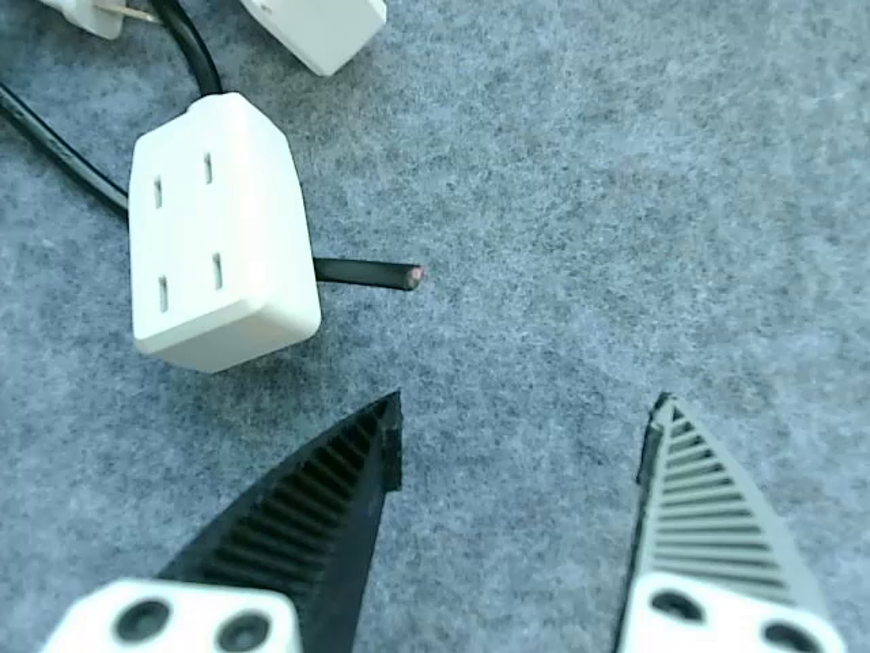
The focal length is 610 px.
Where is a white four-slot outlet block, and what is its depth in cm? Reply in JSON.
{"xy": [219, 238], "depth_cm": 10.0}
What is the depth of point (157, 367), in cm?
12.8
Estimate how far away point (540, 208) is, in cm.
13.0
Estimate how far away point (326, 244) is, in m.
0.129
